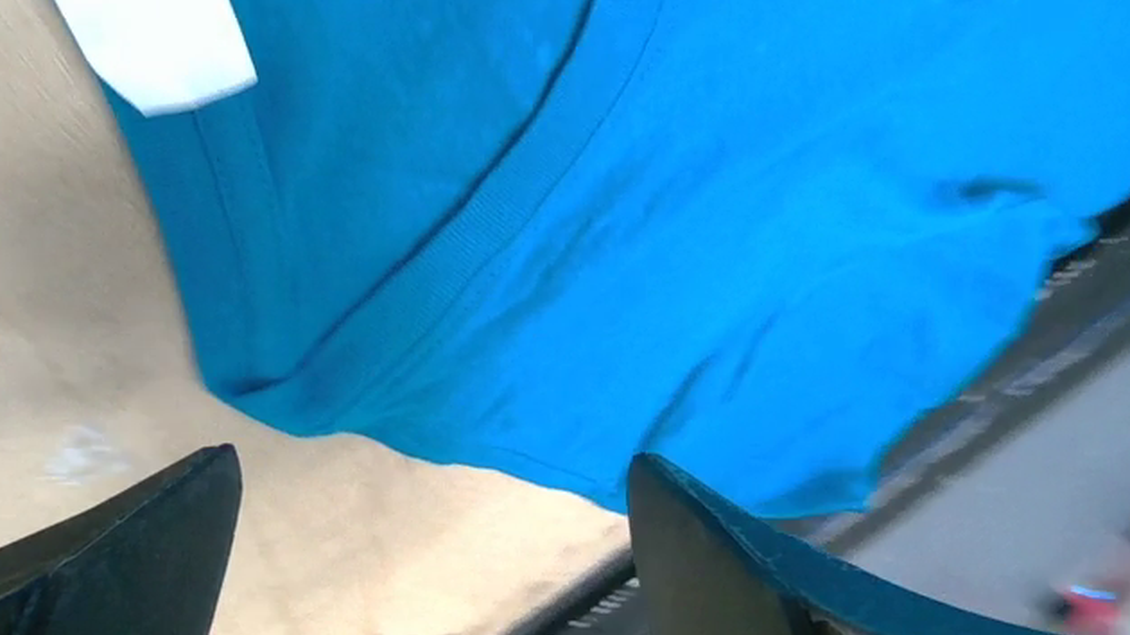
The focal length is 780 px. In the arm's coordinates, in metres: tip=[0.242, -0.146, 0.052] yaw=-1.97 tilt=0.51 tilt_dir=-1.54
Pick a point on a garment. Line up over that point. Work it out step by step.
Garment: pixel (653, 173)
Going straight down, the gripper lands at: (358, 347)
Error right in the image ≈ 0.079 m
Error up in the image ≈ 0.028 m
Image right, in the arm's axes = (cos(yaw), sin(yaw)) = (cos(-1.97), sin(-1.97)) = (-0.389, -0.921)
Image up, in the arm's axes = (-sin(yaw), cos(yaw)) = (0.921, -0.389)
Move = error right * image right + error up * image up = 0.079 * (-0.389, -0.921) + 0.028 * (0.921, -0.389) = (-0.005, -0.084) m
Goal = tip + move = (0.242, -0.146) + (-0.005, -0.084) = (0.237, -0.230) m
Length of the move = sqrt((-0.005)^2 + (-0.084)^2) = 0.084 m
Lined up already (within 0.02 m)? 0.084 >= 0.02, so no
